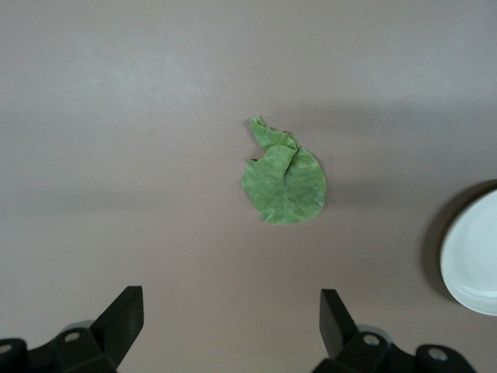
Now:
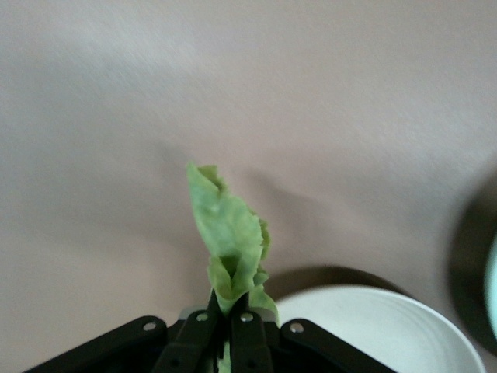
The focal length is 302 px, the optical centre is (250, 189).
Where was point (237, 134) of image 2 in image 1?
[419, 130]
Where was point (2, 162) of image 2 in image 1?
[287, 189]
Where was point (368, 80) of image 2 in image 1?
[484, 79]
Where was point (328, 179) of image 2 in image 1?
[473, 137]
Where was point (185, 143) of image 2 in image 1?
[391, 144]
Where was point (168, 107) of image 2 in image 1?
[379, 128]
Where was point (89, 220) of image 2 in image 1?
[342, 204]
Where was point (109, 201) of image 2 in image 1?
[352, 190]
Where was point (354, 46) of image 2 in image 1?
[474, 65]
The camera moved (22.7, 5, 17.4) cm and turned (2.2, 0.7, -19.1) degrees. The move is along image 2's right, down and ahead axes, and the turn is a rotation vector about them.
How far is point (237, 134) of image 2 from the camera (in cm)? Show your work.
In image 1: (419, 130)
Lens distortion: small
With the camera's turn undone = (419, 130) rotated by (-2.2, -0.7, 19.1) degrees = (422, 199)
Disparity in x = 422 - 237 = 185 px
Pixels from centre = 422 - 250 = 172 px
Depth = (focal length × move right - pixels from centre × move ahead) / disparity = (302 × 22.7 - 172 × 17.4) / 185 = (6855.4 - 2992.8) / 185 = 3862.6 / 185 = 20.9 cm
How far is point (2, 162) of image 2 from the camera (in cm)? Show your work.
In image 1: (287, 189)
Lens distortion: small
With the camera's turn undone = (287, 189) rotated by (-2.2, -0.7, 19.1) degrees = (279, 212)
Disparity in x = 279 - 2 = 277 px
Pixels from centre = 279 - 250 = 29 px
Depth = (focal length × move right - pixels from centre × move ahead) / disparity = (302 × 22.7 - 29 × 17.4) / 277 = (6855.4 - 504.6) / 277 = 6350.8 / 277 = 22.9 cm
